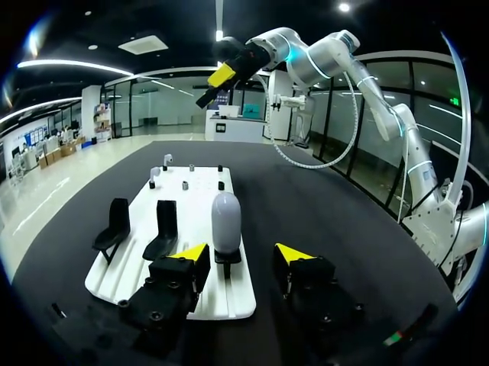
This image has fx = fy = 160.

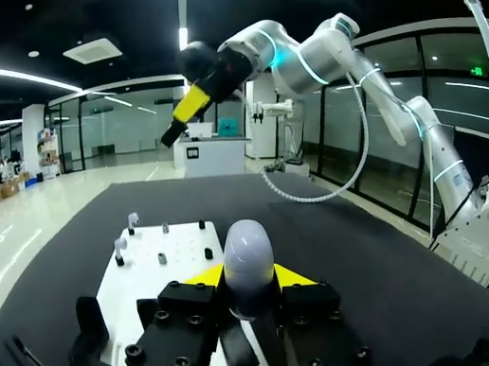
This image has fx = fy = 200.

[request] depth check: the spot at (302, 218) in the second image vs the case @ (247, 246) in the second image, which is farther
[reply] The more distant is the spot at (302, 218) in the second image.
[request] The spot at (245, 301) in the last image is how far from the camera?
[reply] Roughly 9 cm from the viewpoint.
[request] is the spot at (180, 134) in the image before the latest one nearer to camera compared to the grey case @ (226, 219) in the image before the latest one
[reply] no
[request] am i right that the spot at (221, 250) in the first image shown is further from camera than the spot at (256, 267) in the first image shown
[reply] no
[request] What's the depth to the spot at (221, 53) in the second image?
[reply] 27 cm, roughly.
